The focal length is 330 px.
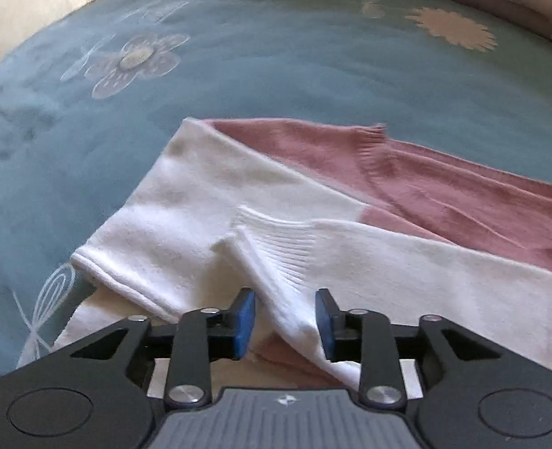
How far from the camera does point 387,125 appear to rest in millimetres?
271

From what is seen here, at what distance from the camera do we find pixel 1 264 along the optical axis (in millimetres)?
230

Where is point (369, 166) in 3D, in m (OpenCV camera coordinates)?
(0.071, -0.044, 0.247)

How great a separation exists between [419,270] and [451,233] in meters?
0.038

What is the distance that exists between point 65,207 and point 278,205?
192 millimetres

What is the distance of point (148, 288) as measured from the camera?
194 mm

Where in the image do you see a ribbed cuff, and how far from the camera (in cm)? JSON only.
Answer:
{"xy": [286, 245], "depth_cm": 20.7}

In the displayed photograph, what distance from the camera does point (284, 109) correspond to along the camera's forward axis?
0.964 ft

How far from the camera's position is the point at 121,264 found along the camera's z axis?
0.204 metres

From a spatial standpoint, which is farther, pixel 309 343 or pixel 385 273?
pixel 385 273

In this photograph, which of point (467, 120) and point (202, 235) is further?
point (467, 120)

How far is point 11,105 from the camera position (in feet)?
1.353

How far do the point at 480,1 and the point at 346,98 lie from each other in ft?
1.479

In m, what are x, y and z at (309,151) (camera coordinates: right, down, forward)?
(0.026, -0.057, 0.255)

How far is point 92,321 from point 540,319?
285mm

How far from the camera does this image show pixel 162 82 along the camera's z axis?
1.156ft

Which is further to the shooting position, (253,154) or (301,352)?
(253,154)

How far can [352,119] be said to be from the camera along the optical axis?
0.278 metres
